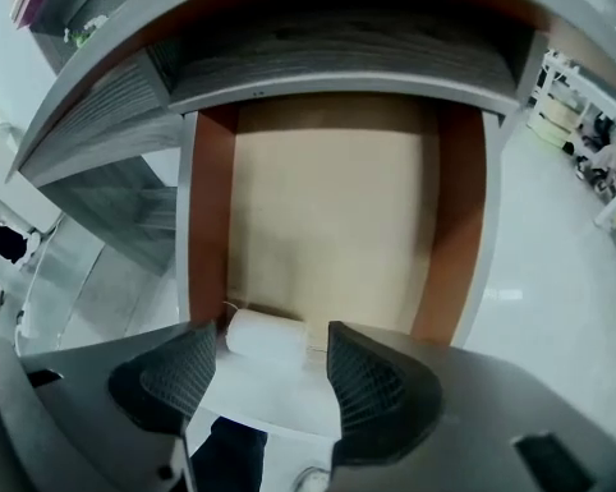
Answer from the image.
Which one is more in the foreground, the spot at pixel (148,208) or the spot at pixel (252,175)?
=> spot at pixel (252,175)
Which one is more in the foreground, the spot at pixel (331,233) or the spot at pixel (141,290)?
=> spot at pixel (331,233)
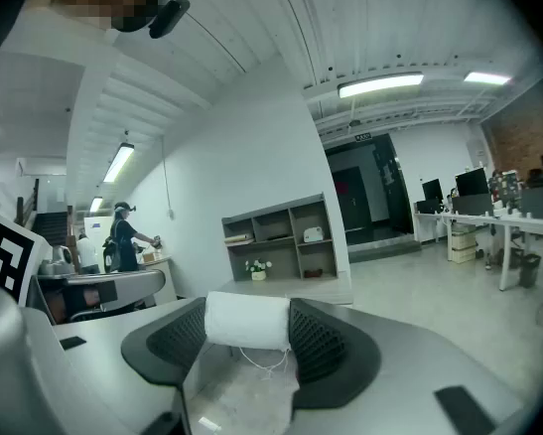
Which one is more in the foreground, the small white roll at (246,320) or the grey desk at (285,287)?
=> small white roll
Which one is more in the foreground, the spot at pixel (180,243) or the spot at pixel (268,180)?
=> spot at pixel (268,180)
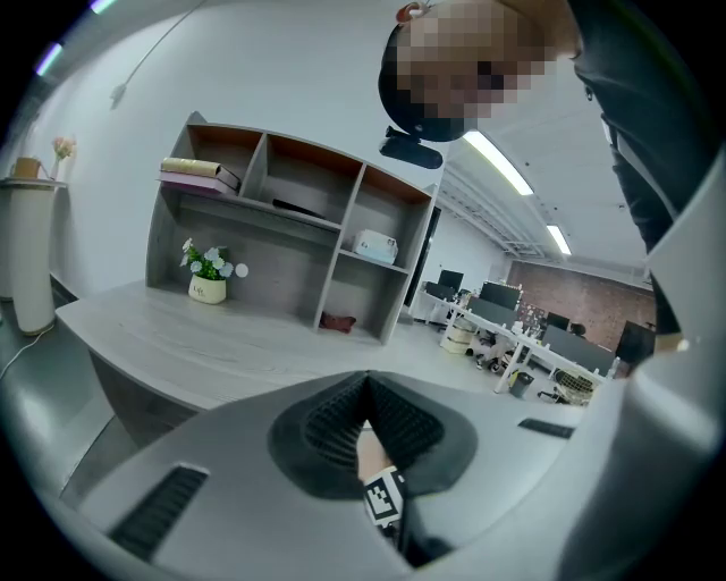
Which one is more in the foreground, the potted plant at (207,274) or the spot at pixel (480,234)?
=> potted plant at (207,274)
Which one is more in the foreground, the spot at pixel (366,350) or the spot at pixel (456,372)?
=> spot at pixel (366,350)
